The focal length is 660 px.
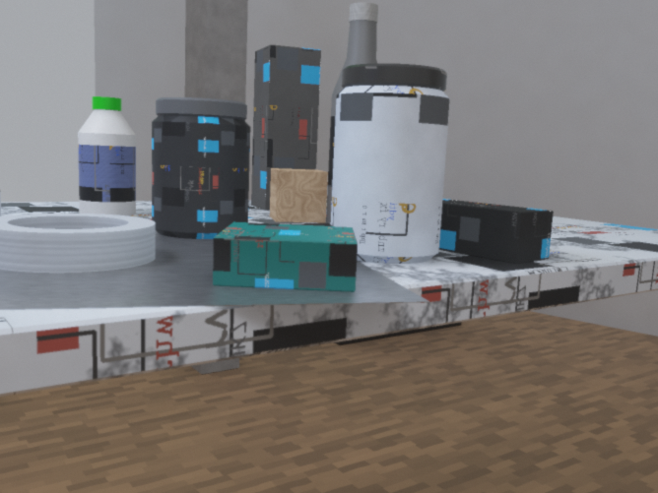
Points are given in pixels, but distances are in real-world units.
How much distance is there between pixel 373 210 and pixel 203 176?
0.158 meters

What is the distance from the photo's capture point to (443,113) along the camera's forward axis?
0.471 meters

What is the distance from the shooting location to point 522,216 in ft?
1.627

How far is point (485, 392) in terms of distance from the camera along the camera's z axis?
203.3 centimetres

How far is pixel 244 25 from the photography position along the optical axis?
1.974 metres

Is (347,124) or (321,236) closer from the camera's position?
(321,236)

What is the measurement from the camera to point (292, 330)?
35.5 centimetres

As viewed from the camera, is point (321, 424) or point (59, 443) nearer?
point (59, 443)

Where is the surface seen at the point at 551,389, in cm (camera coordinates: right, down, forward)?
(70.6, 45.4, 208.8)

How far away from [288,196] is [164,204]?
187 millimetres

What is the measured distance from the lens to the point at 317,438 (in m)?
1.647

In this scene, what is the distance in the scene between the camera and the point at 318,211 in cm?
71.9

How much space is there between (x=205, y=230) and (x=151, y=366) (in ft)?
0.811

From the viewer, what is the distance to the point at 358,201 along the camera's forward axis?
18.45 inches

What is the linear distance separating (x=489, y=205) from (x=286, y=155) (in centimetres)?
34.9

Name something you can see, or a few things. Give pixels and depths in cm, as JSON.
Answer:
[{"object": "bottle", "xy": [106, 160], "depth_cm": 68.2}, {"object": "box", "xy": [286, 257], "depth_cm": 36.9}, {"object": "jar", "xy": [199, 166], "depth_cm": 53.8}]

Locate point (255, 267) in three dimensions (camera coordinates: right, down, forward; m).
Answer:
(-0.041, 0.012, 0.370)

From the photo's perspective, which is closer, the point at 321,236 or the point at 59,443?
the point at 321,236
